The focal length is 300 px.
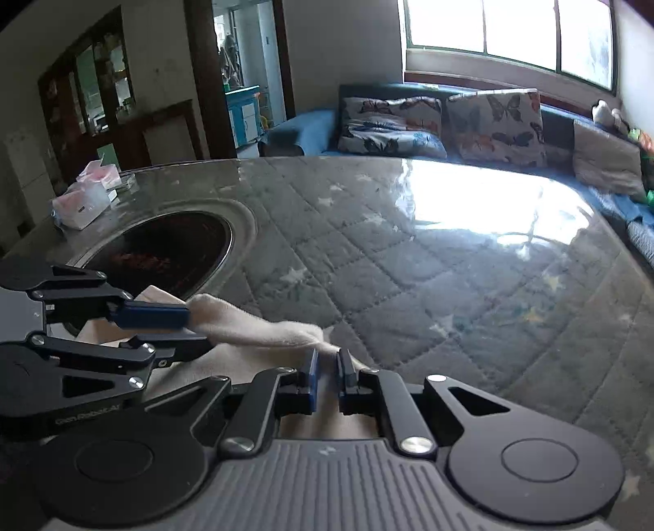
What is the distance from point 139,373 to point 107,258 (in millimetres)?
296

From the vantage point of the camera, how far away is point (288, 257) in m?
0.29

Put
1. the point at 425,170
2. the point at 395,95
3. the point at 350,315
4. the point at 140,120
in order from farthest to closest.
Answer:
the point at 140,120, the point at 395,95, the point at 425,170, the point at 350,315

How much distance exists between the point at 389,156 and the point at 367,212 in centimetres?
132.2

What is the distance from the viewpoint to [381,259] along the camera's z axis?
271 millimetres

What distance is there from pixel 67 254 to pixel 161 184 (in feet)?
0.78

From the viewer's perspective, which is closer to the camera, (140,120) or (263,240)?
(263,240)

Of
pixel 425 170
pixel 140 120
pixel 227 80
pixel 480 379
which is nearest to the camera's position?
pixel 480 379

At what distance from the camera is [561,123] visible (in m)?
1.29

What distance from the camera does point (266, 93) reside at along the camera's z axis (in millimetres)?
3649

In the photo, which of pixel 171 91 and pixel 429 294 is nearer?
pixel 429 294

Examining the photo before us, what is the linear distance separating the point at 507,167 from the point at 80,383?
182.5 cm

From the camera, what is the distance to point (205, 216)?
38.0cm

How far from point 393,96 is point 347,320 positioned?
186.8 cm

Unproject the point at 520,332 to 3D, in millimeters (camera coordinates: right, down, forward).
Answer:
(144, 37, 192)

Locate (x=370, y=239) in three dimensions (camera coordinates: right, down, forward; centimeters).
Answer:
(4.3, -4.5, 29.9)

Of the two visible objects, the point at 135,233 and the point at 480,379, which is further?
the point at 135,233

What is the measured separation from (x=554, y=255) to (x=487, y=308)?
13.5 centimetres

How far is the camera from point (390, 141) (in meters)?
1.46

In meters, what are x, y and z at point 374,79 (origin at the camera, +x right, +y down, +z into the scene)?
(0.307, -1.353, 1.665)

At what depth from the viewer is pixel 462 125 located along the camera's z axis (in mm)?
1488

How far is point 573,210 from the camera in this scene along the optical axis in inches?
12.96

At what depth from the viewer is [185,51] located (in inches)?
69.54
